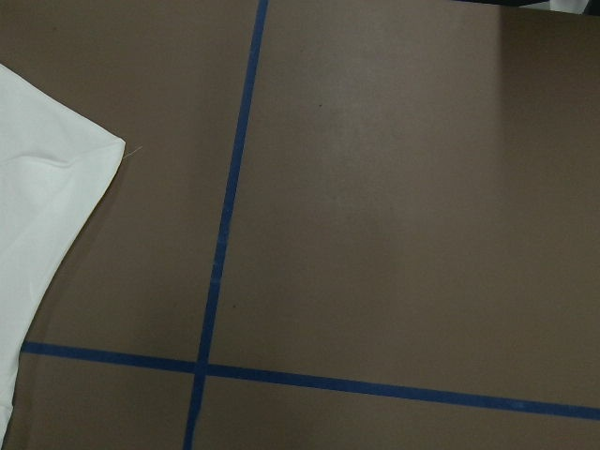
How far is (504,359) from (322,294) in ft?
0.564

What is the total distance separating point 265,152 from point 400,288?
184 millimetres

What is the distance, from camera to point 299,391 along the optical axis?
1.249 ft

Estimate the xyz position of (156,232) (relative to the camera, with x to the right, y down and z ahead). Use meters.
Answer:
(-0.137, 0.008, 0.411)

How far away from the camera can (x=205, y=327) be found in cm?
39.2

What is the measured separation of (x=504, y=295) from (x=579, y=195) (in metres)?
0.126

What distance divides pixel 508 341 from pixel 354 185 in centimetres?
19.9

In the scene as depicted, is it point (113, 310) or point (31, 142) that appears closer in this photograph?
point (113, 310)

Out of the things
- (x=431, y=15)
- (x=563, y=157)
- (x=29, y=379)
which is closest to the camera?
(x=29, y=379)

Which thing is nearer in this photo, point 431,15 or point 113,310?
point 113,310

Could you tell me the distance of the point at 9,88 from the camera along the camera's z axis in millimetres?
442

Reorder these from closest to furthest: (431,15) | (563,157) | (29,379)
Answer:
(29,379) → (563,157) → (431,15)

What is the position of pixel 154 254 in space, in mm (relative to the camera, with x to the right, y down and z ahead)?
(-138, 29, 406)

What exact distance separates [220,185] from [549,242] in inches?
12.49

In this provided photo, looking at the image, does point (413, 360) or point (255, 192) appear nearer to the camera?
point (413, 360)

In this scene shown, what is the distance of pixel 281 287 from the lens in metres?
0.400

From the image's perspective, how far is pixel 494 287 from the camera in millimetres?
399

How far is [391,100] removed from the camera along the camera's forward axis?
439mm

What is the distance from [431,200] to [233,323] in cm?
21.9

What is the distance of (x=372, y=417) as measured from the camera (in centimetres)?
37.6

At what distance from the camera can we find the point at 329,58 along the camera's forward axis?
0.449 m

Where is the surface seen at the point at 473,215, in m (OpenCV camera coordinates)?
(0.165, -0.008, 0.414)

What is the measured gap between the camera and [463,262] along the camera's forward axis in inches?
15.92
